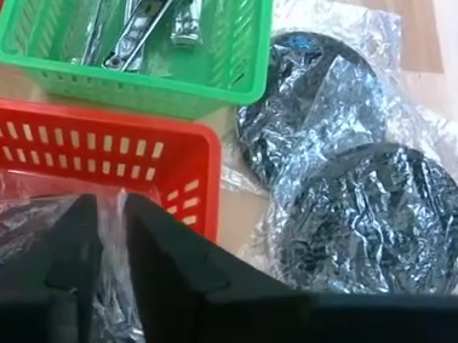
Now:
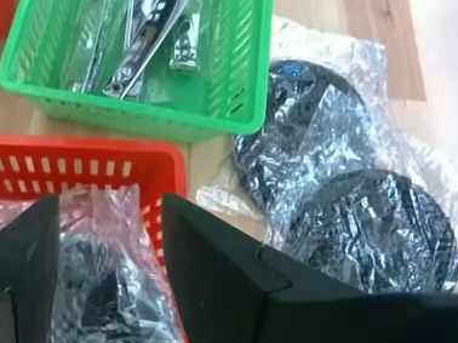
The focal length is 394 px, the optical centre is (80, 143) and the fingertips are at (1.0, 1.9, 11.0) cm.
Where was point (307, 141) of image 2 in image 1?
[312, 114]
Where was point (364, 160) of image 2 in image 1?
[373, 133]
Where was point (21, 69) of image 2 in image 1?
[17, 42]
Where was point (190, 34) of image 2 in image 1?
[193, 7]
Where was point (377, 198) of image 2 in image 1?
[386, 172]
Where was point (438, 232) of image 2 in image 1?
[451, 206]
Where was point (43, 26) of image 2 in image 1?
out of view
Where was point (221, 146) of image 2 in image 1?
[223, 119]
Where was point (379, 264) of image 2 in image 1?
[387, 240]
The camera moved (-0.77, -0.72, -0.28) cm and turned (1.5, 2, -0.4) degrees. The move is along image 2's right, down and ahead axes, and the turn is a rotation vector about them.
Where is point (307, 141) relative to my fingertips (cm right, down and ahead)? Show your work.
In image 1: (312, 114)
Lens distortion: small
Corrected for the turn = (312, 114) rotated by (-1.5, -2, 0.4) degrees = (294, 126)
Disparity in y = 126 - 141 = -15 px
Pixels from centre = 126 - 143 = -17 px
Depth = (focal length × move down - pixels from centre × move ahead) / disparity = (394 × (-0.72) - (-17) × (-0.28)) / (-15) = (-283.68 - 4.76) / (-15) = -288.44 / (-15) = 19.2 cm
Right of the camera = (x - centre x) × depth / focal length = (307 - 80) × 19.2 / 394 = 11.1 cm
Down from the camera = (y - centre y) × depth / focal length = (141 - 143) × 19.2 / 394 = -0.1 cm
Offset = (right, down, depth) - fingertips = (11.1, -0.1, 19.2) - (1.0, 1.9, 11.0) = (10.1, -2.0, 8.2) cm
Between the fingers? no
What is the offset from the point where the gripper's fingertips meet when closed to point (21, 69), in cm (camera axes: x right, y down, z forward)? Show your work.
In image 1: (17, 42)
Lens distortion: small
Corrected for the turn = (17, 42) rotated by (-1.5, -2, 0.4) degrees = (4, 52)
Disparity in x = 4 - 21 = -17 px
Pixels from centre = 4 - 80 = -76 px
Depth = (focal length × move right - pixels from centre × move ahead) / disparity = (394 × (-0.77) - (-76) × (-0.28)) / (-17) = (-303.38 - 21.28) / (-17) = -324.66 / (-17) = 19.1 cm
Right of the camera = (x - centre x) × depth / focal length = (21 - 80) × 19.1 / 394 = -2.9 cm
Down from the camera = (y - centre y) × depth / focal length = (69 - 143) × 19.1 / 394 = -3.6 cm
Offset = (right, down, depth) - fingertips = (-2.9, -3.6, 19.1) - (1.0, 1.9, 11.0) = (-3.9, -5.5, 8.1) cm
Between the fingers? no
